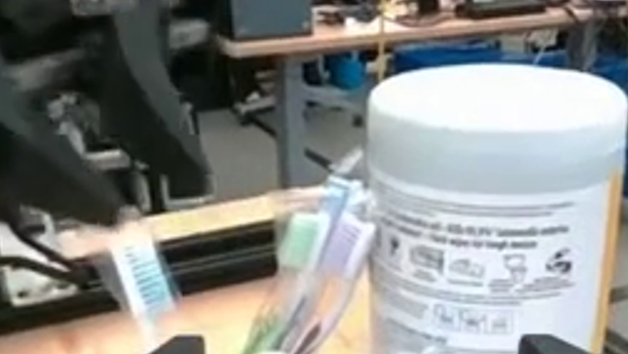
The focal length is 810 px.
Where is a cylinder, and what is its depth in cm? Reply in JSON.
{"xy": [497, 138], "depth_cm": 29.4}
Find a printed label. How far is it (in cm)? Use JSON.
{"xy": [487, 260], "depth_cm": 31.0}
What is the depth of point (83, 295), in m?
0.613
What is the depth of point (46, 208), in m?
0.264
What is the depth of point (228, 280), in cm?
65.8
